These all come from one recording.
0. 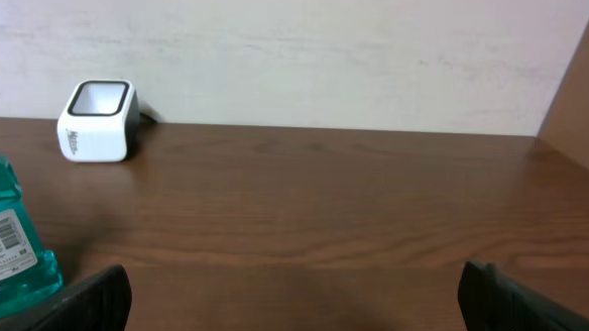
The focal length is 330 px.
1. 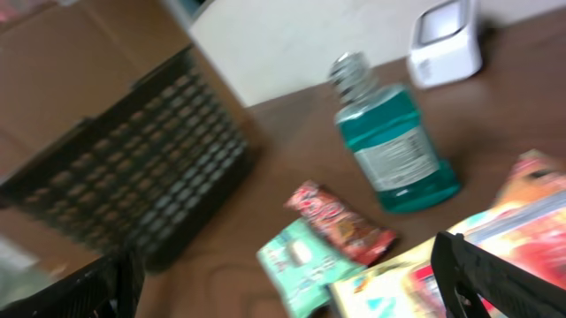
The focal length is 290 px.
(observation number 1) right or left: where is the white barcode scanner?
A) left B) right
B
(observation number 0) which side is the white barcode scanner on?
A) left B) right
A
